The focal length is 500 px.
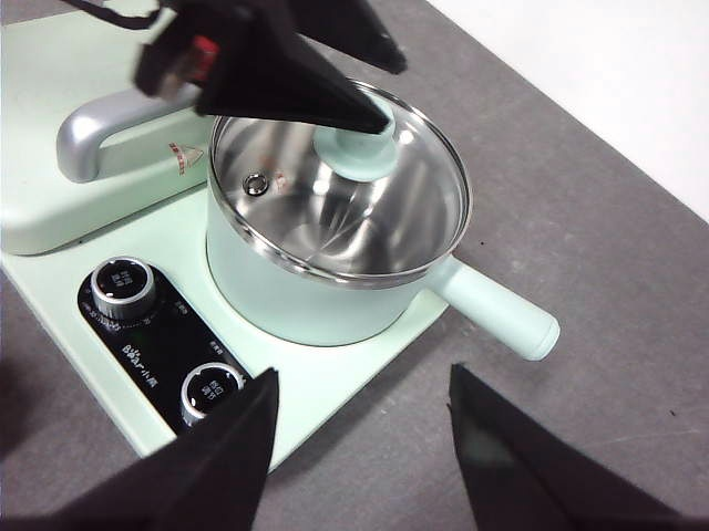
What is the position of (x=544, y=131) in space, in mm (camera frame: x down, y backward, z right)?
(-166, -626, 226)

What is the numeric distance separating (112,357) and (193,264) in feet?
0.248

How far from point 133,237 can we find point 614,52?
571 millimetres

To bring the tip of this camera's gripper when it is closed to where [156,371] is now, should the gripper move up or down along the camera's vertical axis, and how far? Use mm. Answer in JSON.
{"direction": "down", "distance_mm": 31}

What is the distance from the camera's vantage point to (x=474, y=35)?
2.317 ft

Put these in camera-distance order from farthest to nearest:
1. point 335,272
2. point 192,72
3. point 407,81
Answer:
point 407,81, point 335,272, point 192,72

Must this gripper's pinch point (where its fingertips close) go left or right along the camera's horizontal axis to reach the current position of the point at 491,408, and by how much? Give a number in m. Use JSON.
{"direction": "right", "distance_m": 0.024}

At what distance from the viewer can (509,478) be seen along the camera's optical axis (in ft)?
0.276

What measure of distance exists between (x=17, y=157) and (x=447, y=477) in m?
0.346

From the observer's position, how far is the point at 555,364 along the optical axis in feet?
1.437

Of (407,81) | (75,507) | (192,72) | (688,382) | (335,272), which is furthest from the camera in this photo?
(407,81)

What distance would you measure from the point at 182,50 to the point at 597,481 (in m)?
0.215

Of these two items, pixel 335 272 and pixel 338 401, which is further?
pixel 338 401

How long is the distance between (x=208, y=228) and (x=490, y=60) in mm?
525

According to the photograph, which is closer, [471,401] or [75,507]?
[75,507]

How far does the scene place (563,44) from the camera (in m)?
0.631

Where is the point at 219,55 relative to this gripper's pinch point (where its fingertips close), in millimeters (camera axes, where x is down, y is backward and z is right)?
(-115, -83, -60)

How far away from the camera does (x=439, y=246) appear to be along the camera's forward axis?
289 mm

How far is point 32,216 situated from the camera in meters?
0.283

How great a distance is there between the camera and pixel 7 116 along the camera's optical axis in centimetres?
30.8

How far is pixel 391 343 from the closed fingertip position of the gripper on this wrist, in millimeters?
219

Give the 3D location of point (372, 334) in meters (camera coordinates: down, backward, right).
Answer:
(0.047, -0.332, 0.006)

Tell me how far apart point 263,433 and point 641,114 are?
2.145 feet

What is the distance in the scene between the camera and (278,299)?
283mm

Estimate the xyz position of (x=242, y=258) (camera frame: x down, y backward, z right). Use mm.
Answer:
(-3, -273, -66)

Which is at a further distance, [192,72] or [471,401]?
[192,72]

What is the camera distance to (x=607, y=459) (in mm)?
401
